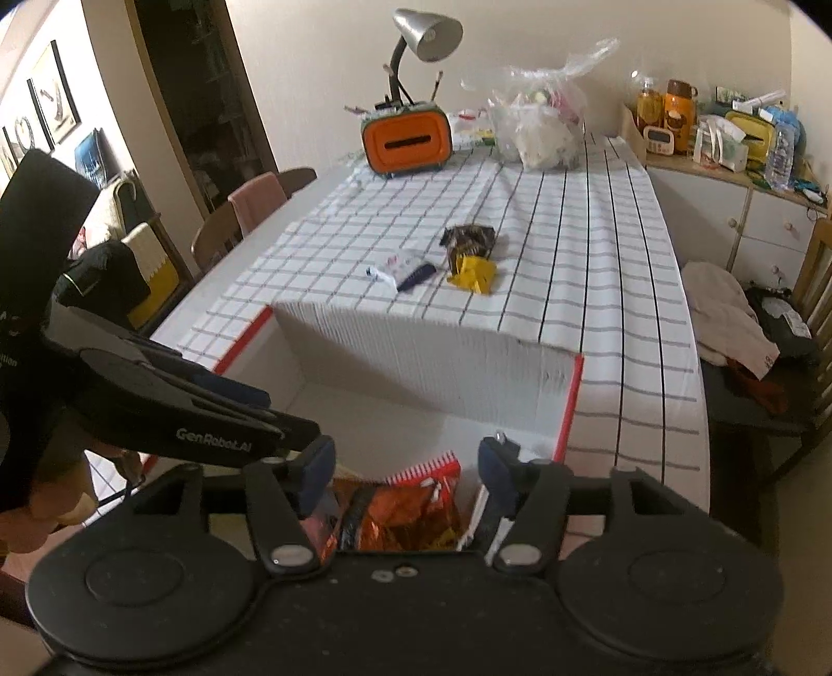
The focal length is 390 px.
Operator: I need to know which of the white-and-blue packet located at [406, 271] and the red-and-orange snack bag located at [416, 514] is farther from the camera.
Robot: the white-and-blue packet
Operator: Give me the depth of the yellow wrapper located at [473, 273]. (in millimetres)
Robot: roughly 473 millimetres
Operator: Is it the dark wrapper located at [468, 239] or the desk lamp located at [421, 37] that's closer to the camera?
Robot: the dark wrapper
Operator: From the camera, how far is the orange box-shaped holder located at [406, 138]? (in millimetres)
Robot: roughly 739 millimetres
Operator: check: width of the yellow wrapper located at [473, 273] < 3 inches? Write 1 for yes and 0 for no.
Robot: 1
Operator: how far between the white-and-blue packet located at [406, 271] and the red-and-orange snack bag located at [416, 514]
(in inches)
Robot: roughly 13.9 inches
